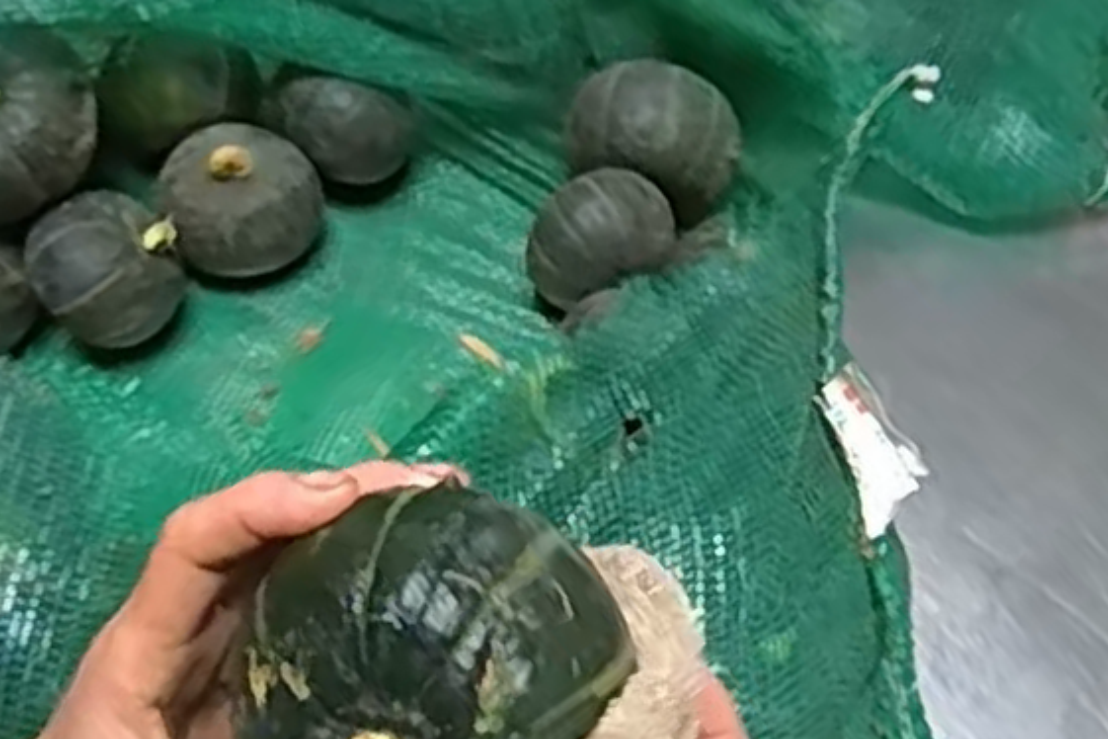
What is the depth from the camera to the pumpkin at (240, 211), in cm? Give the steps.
Edge pixels: (158, 198), (324, 198)
Real size across the line of sight: about 9.1 cm
Size in the image = 324 - 158 = 166 px
Focal length: about 1290 px
Distance from the camera = focal length * real size / size in the image = 1290 * 9.1 / 166 = 70.7 cm
